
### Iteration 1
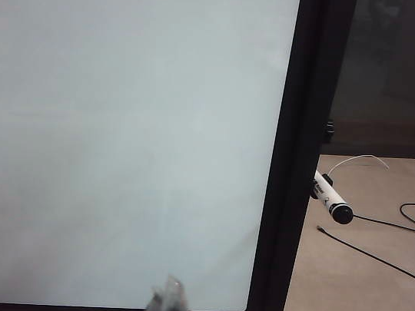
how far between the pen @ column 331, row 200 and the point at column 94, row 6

23.0 centimetres

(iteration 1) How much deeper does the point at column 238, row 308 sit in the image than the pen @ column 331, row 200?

10.4 centimetres

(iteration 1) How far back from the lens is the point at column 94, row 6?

25.4 centimetres


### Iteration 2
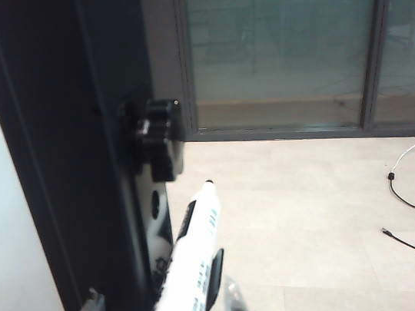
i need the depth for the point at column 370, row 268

123.8 centimetres

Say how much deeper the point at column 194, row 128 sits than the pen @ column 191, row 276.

206.6 centimetres

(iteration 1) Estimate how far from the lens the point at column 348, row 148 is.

255.1 centimetres

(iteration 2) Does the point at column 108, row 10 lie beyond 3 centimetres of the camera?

yes

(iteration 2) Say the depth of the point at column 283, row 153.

207.1 centimetres

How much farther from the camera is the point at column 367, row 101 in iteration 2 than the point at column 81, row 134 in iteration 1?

174.6 centimetres

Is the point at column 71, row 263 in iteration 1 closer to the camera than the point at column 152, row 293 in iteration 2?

no

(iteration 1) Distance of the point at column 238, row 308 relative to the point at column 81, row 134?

24.9 centimetres

